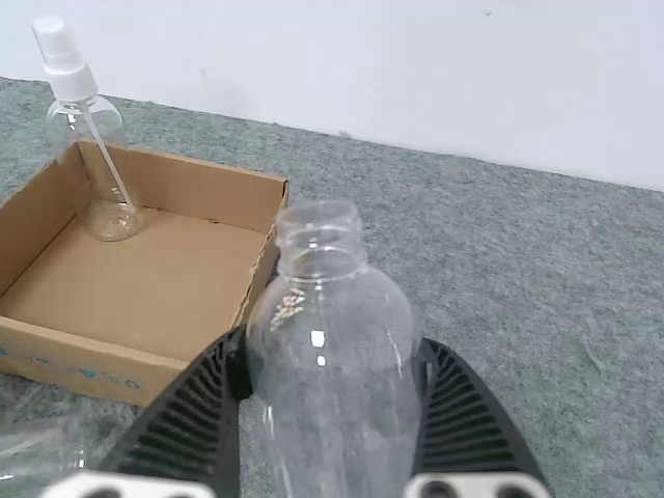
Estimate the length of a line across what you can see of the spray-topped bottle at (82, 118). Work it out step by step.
Actual size ≈ 14.3 cm
Edge pixels: (64, 25), (107, 240)
Size in the image = √((107 - 64)² + (240 - 25)²) = 219 px
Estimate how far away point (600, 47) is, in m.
0.391
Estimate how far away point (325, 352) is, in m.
0.110
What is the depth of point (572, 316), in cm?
34.7
